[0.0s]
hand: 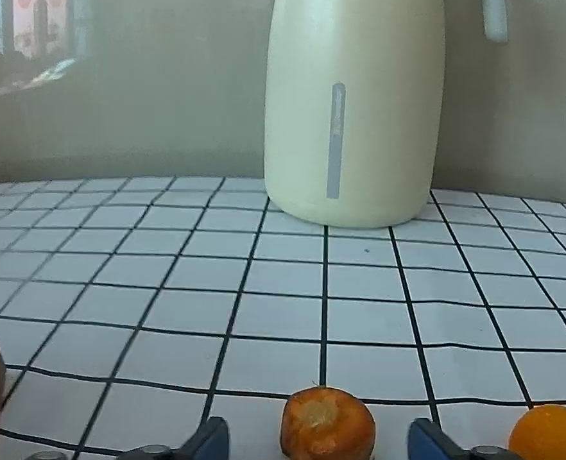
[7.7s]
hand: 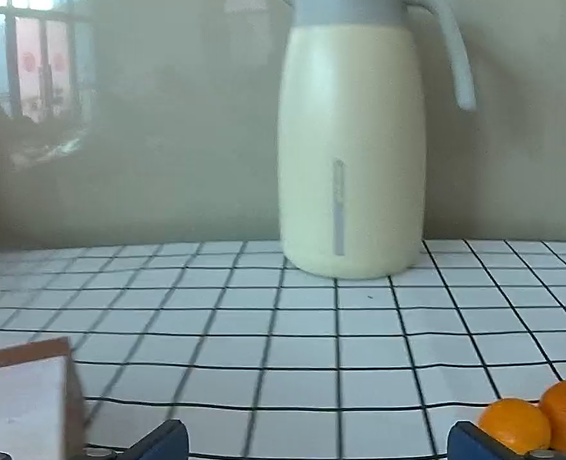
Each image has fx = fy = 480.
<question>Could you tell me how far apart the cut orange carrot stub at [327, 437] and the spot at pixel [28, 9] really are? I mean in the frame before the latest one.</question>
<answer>Roughly 51.9 centimeters.</answer>
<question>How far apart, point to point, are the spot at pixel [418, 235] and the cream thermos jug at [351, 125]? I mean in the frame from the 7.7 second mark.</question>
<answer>Roughly 12.5 centimeters.</answer>
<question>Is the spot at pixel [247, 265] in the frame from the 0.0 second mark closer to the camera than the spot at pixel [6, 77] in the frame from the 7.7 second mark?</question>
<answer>Yes.</answer>
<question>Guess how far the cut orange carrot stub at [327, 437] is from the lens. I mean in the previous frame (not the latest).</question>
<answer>Roughly 14.7 centimeters.</answer>
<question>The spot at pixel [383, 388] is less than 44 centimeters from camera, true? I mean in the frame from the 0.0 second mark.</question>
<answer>Yes.</answer>
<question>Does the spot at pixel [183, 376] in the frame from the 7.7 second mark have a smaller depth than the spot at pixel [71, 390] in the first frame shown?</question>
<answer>No.</answer>
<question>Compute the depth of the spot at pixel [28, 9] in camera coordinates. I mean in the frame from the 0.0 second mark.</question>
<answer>Roughly 43.3 centimeters.</answer>
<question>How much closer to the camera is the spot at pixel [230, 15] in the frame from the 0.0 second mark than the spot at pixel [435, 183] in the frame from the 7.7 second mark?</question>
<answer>9.4 centimeters.</answer>
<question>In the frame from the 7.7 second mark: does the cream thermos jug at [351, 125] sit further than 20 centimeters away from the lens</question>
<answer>Yes.</answer>
